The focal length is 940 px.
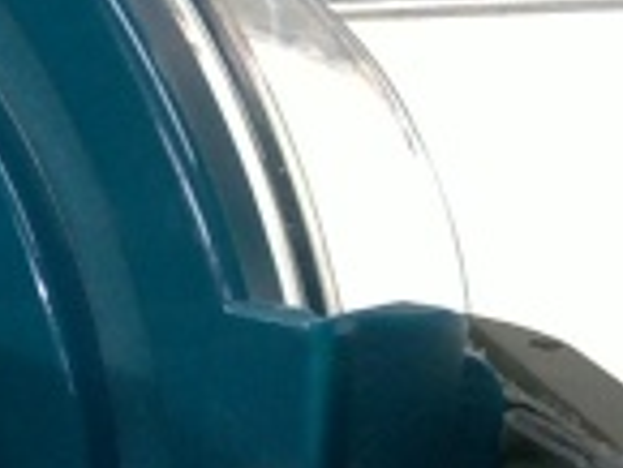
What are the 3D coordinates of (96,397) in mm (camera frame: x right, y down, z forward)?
(-19, 15, 81)

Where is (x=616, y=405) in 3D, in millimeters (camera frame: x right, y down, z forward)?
(25, 15, 87)

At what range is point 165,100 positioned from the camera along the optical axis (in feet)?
0.245

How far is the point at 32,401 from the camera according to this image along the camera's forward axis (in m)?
0.085

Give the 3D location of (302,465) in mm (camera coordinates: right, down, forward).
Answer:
(-1, 17, 69)

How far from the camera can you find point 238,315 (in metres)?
0.071

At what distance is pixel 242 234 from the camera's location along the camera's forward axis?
7.3 cm

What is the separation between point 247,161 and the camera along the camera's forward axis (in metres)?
0.077

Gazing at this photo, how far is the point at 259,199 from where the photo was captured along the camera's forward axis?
2.98 inches

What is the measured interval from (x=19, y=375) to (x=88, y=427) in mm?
10

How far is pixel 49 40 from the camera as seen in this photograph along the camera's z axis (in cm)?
8.0

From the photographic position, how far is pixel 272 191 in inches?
3.04

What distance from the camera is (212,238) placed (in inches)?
2.87
